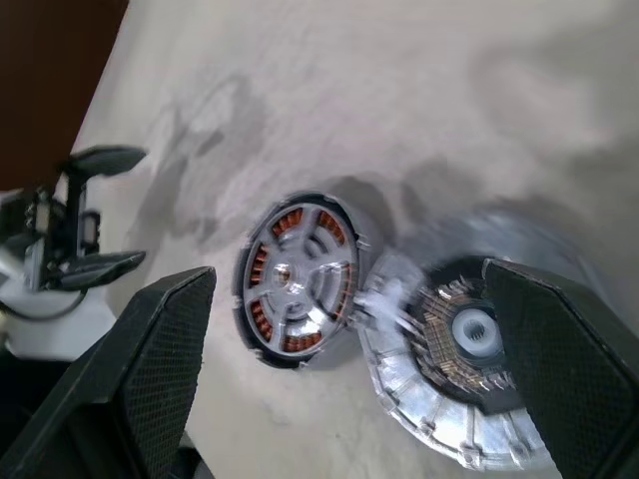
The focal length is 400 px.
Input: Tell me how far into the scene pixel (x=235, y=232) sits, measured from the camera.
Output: Roughly 304 millimeters.
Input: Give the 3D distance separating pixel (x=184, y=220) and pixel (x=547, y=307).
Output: Roughly 335 millimeters.
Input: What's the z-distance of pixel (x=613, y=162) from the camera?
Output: Roughly 146 millimeters.
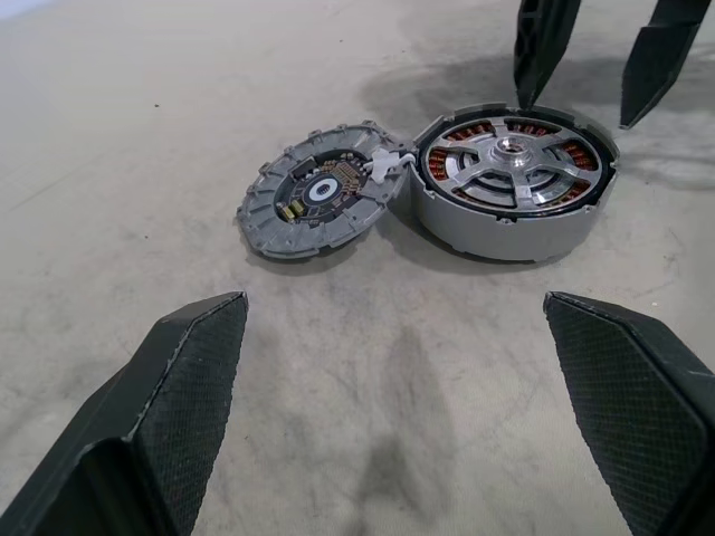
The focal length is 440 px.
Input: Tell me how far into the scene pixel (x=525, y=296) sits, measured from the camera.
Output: Roughly 186 millimeters.
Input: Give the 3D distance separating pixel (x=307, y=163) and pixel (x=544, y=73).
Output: Roughly 127 millimeters.
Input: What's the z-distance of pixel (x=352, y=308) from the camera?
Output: Roughly 193 millimeters.
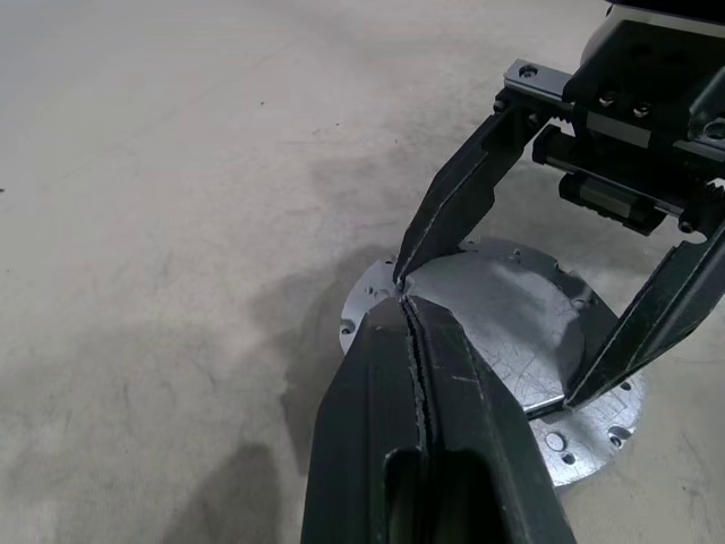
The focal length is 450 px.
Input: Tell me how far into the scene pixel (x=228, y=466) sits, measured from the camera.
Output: Roughly 148 millimeters.
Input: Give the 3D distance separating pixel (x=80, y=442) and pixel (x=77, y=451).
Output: Roughly 3 millimeters.
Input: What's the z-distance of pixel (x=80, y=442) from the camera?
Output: Roughly 153 millimeters.
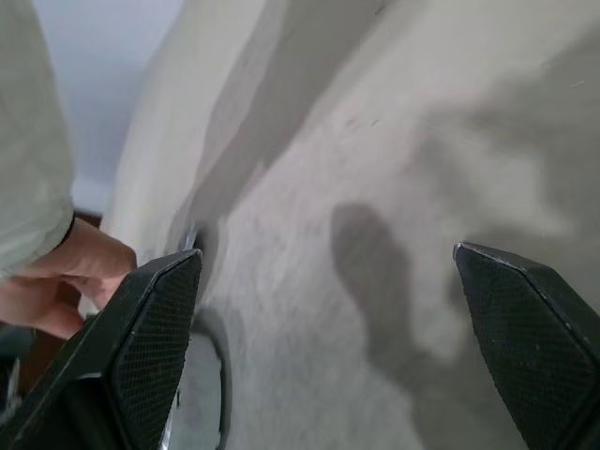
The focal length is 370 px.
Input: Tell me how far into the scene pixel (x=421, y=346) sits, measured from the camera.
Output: Roughly 112 millimeters.
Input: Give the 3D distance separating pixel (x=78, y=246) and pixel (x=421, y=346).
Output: Roughly 210 millimeters.
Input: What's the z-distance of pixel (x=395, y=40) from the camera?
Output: Roughly 163 millimeters.
